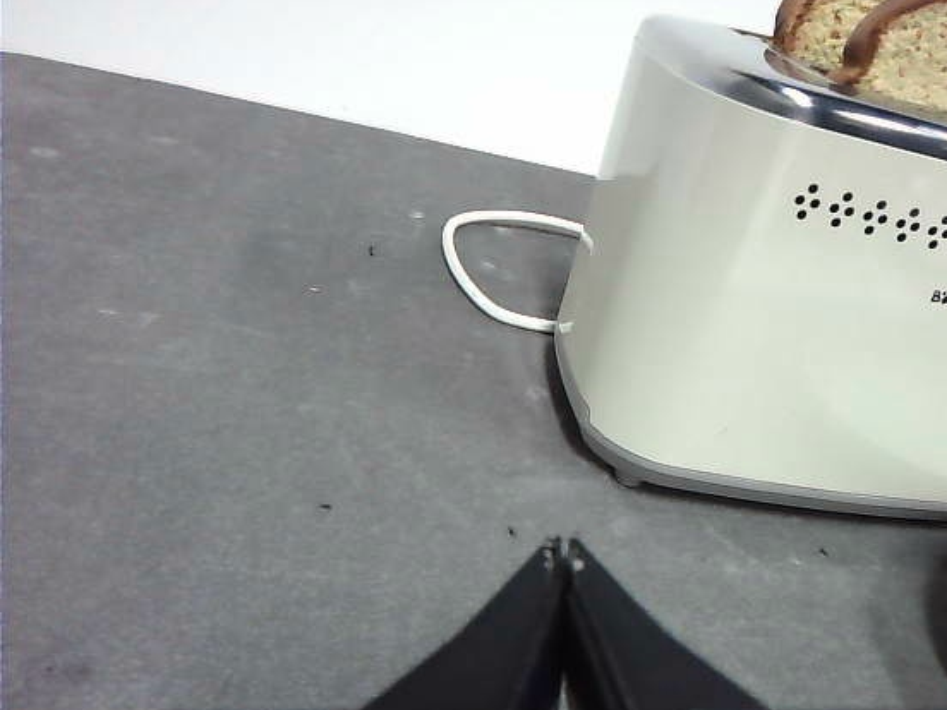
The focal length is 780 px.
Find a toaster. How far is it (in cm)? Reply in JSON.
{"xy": [829, 307], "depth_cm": 30.3}
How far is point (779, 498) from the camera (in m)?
0.361
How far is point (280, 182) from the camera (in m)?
0.567
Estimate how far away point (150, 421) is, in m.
0.324
